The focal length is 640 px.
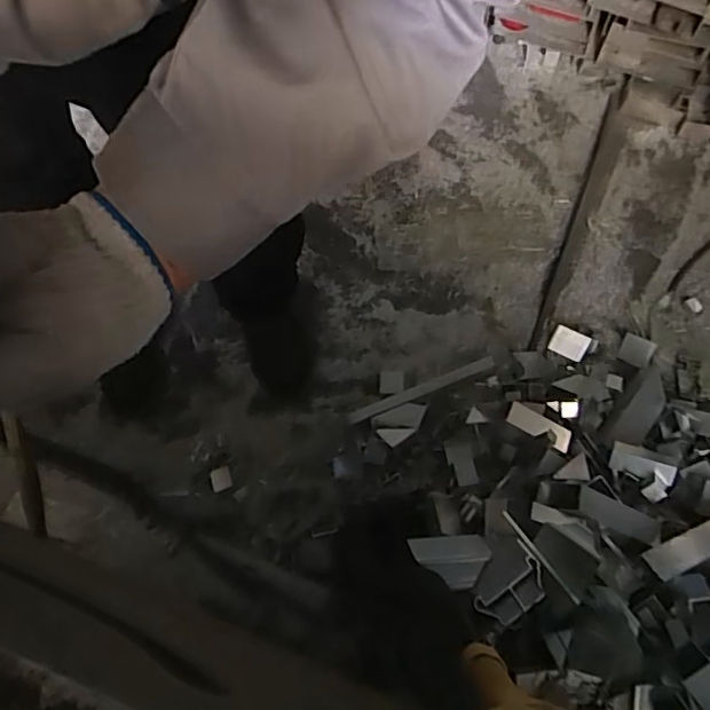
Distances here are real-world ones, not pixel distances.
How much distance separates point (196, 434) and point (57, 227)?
0.820 metres

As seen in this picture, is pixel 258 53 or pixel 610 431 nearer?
pixel 258 53

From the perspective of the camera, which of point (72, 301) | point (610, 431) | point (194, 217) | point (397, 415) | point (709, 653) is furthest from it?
point (397, 415)

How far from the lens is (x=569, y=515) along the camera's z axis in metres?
0.807

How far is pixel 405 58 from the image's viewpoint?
308 millimetres

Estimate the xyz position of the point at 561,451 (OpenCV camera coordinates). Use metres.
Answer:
(0.300, 0.140, 0.929)

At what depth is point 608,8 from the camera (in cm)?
112.2

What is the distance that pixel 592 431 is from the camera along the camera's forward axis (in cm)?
94.8

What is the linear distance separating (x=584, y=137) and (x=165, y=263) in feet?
3.733

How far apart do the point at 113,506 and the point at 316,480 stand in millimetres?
311

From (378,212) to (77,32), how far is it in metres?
0.876

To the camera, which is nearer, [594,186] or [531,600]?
[531,600]

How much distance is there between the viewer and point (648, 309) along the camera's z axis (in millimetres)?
1100

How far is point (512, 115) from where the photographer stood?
127.0cm

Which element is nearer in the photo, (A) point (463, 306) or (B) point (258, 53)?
(B) point (258, 53)

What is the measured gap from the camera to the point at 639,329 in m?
1.078

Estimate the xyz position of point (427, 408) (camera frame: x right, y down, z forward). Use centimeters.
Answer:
(11.9, 8.7, 104.7)

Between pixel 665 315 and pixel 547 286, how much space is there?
20.0 cm

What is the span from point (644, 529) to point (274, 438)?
576 millimetres

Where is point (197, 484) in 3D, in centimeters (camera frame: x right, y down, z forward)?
(-25.6, 21.1, 104.2)

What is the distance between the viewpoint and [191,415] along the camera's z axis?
1103 millimetres

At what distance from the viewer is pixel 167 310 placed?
0.329m

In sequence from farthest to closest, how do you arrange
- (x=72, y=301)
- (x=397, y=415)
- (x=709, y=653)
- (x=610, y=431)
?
(x=397, y=415), (x=610, y=431), (x=709, y=653), (x=72, y=301)
